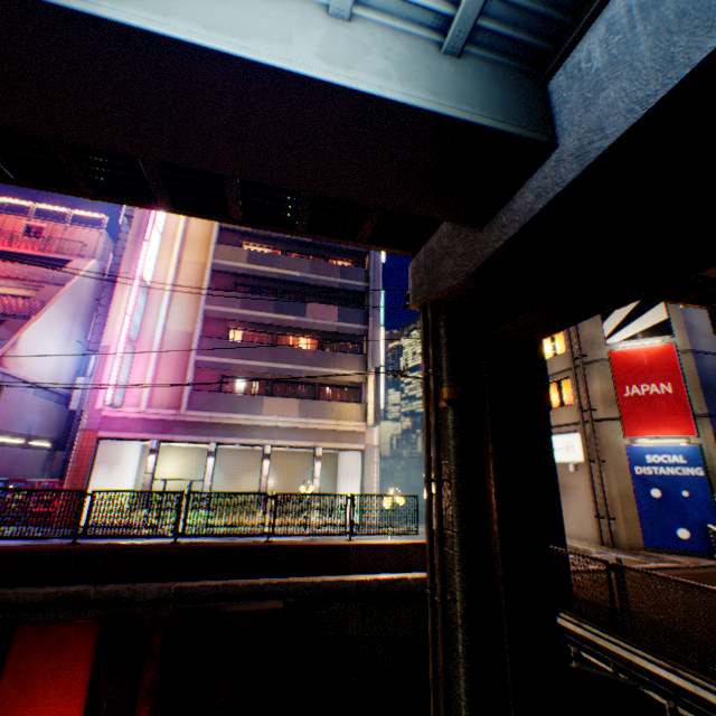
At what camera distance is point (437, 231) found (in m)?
9.55

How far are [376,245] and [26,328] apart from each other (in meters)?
20.4

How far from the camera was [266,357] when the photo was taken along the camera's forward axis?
2128cm

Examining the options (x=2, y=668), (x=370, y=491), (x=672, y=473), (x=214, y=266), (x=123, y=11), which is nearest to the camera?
(x=123, y=11)

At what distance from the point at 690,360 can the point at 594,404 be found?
14.3ft

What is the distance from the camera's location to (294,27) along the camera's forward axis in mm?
4887

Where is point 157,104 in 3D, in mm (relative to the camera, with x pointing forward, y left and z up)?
(5141, 2884, 3639)

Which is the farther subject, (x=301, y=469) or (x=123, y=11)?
(x=301, y=469)

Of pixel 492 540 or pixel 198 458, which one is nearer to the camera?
pixel 492 540

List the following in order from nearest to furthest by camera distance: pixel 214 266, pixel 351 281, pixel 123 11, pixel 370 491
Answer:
pixel 123 11, pixel 370 491, pixel 214 266, pixel 351 281

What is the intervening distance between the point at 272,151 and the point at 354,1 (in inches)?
92.9

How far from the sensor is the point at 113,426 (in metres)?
18.5

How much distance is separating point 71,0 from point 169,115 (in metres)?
1.39

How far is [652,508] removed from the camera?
51.6 feet

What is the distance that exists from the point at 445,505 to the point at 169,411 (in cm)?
1596

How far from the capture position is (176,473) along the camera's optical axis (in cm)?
2506

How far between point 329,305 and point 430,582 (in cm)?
1746

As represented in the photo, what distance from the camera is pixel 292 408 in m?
20.8

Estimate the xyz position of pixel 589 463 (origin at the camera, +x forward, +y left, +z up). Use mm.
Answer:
(17781, -11474, -5251)

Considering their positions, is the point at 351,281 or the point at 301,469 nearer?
the point at 351,281

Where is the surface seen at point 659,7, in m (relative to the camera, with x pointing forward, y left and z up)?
(4.15, -3.50, 4.07)

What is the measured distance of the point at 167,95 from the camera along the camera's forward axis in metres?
5.01

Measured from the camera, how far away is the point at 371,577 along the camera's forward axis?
9492 mm
